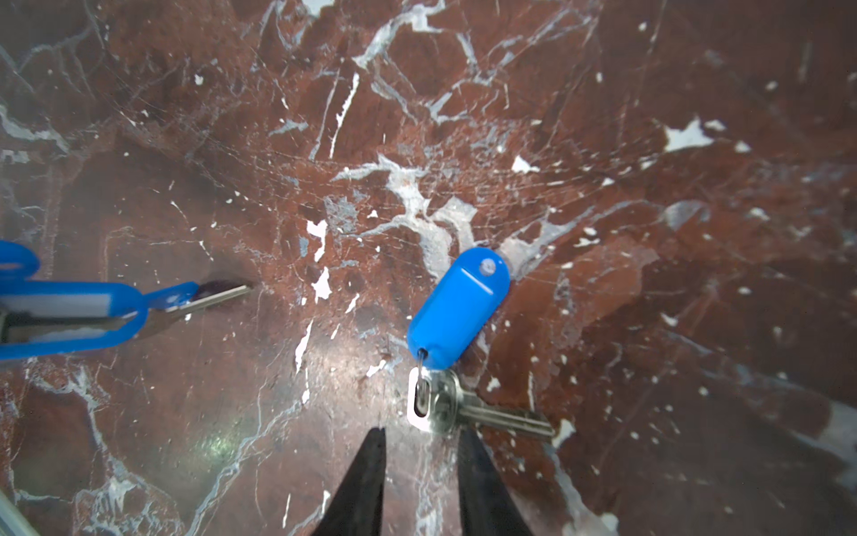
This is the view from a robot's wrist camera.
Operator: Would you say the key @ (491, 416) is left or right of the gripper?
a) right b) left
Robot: a) right
